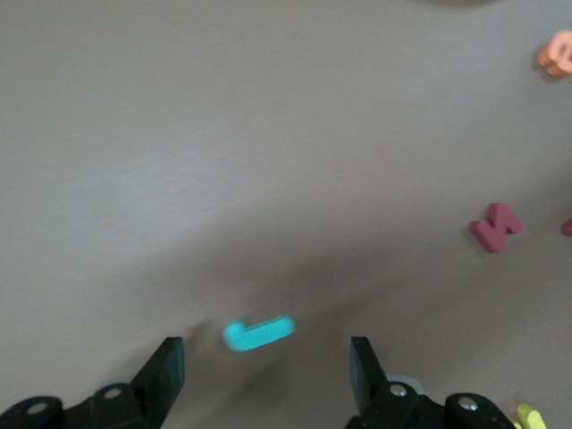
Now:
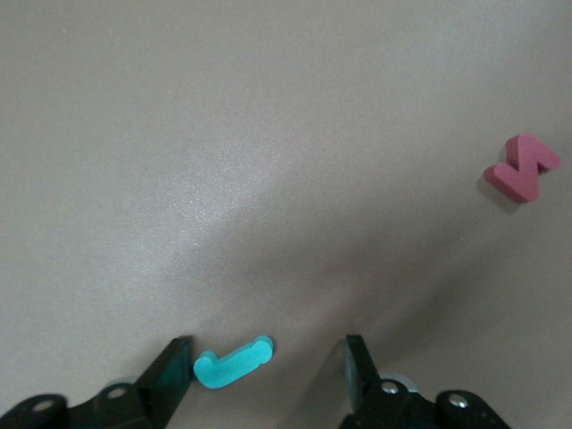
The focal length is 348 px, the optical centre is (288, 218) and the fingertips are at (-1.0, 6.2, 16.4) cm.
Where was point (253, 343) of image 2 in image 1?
[277, 320]
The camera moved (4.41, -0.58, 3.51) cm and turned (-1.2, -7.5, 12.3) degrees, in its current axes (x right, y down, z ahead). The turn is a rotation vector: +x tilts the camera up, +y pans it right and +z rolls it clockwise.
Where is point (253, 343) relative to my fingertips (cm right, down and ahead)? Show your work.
In image 1: (277, 320)
Lens distortion: small
Corrected for the turn = (277, 320) rotated by (1.2, 7.5, -12.3) degrees = (344, 308)
Disparity in x = 344 - 253 = 91 px
Pixels from centre = 344 - 288 = 56 px
Depth = (focal length * move right - pixels from centre * move ahead) / disparity = (348 * 4.41 - 56 * 3.51) / 91 = (1534.68 - 196.56) / 91 = 1338.12 / 91 = 14.7 cm
Right of the camera = (x - centre x) * depth / focal length = (253 - 288) * 14.7 / 348 = -1.5 cm
Down from the camera = (y - centre y) * depth / focal length = (343 - 218) * 14.7 / 348 = 5.3 cm
Offset = (right, down, depth) - fingertips = (-1.5, 5.3, 14.7) - (-1.0, 6.2, 16.4) = (-0.5, -0.9, -1.7) cm
Is that point where the fingertips would close? maybe
